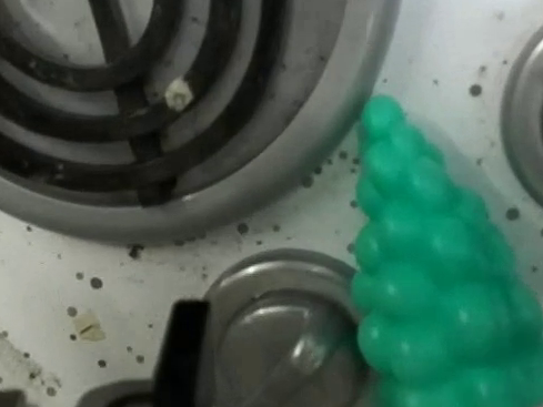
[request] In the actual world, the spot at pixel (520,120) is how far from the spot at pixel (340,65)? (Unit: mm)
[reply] 41mm
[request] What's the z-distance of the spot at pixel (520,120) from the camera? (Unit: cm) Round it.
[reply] 18cm
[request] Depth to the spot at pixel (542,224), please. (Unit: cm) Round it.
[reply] 19cm
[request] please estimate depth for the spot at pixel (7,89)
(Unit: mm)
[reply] 189mm
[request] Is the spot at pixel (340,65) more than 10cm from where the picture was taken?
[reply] Yes
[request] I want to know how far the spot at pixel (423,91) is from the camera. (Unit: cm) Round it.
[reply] 18cm
